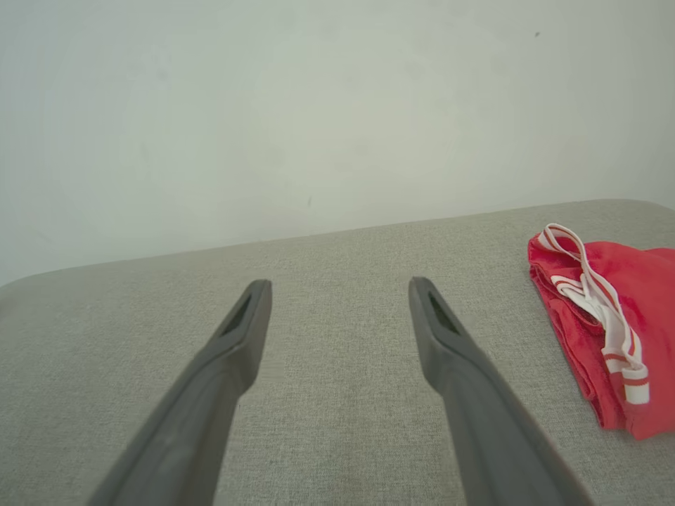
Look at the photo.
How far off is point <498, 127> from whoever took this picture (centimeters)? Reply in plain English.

It's 53.6 cm away.

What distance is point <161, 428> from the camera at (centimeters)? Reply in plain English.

Roughly 6.2 cm.

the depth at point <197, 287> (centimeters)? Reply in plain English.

It's roughly 40.0 cm from the lens.

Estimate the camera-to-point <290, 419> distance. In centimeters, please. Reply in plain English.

It's about 22.3 cm away.

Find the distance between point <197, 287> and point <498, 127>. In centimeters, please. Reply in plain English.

I get 49.0 cm.

